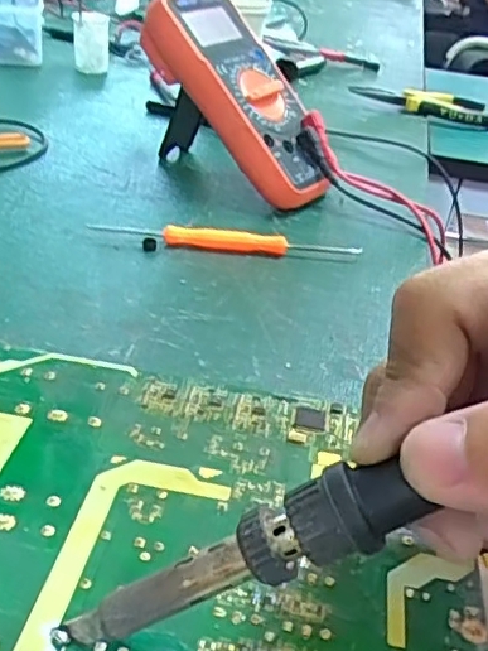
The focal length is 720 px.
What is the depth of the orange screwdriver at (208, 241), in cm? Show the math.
Opposite edges: (89, 226), (361, 253)
Actual span across the line of sight ≈ 17.7 cm
Span in pixels = √((361 − 89)² + (253 − 226)²) = 273 px
Distance from the camera = focal length × actual span ÷ span in pixels = 720 × 17.7 ÷ 273 = 46.7 cm
